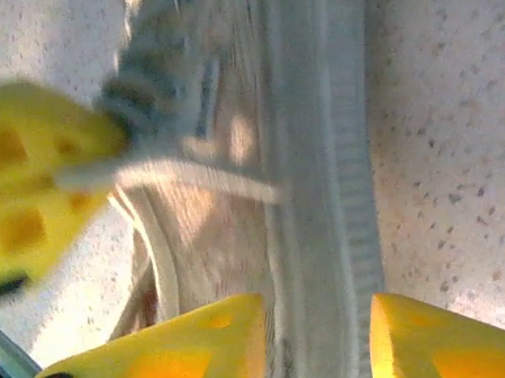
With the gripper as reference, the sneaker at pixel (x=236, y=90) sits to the left.
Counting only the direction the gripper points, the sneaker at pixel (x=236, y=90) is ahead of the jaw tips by 0.074 metres.
